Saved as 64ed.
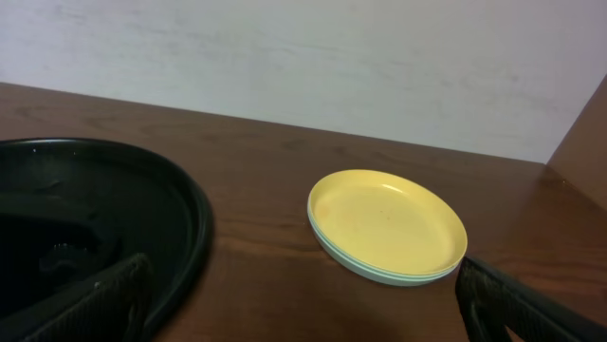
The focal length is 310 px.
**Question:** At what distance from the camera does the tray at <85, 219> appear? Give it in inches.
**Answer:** Approximately 12.1 inches.

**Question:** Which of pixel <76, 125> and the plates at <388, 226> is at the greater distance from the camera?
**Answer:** Pixel <76, 125>.

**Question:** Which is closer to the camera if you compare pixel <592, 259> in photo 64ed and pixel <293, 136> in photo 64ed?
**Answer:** Pixel <592, 259> in photo 64ed.

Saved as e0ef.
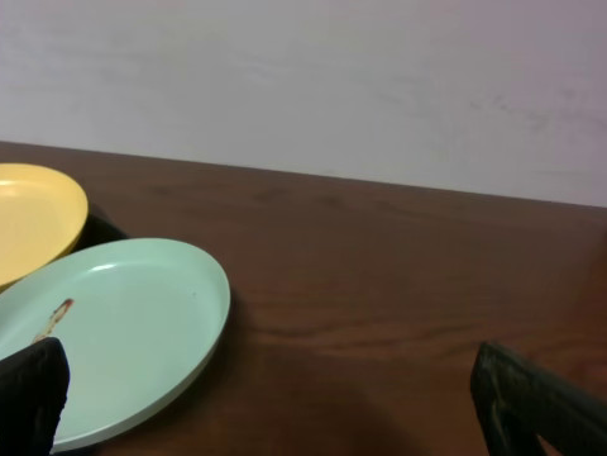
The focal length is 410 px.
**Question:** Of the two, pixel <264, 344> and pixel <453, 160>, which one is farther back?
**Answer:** Pixel <453, 160>.

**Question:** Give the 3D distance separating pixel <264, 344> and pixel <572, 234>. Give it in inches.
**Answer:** Approximately 16.4 inches.

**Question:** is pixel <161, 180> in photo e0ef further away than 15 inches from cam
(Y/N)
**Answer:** Y.

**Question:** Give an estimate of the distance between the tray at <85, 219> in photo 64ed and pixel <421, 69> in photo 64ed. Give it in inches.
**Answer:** Approximately 21.5 inches.

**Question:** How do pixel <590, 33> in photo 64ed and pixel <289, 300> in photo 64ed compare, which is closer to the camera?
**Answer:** Pixel <289, 300> in photo 64ed.

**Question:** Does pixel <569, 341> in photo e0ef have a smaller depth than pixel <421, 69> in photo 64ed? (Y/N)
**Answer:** Y.

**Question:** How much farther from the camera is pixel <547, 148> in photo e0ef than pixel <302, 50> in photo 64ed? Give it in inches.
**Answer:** 3.3 inches.

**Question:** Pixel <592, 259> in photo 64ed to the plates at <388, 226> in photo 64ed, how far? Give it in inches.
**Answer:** Approximately 10.5 inches.

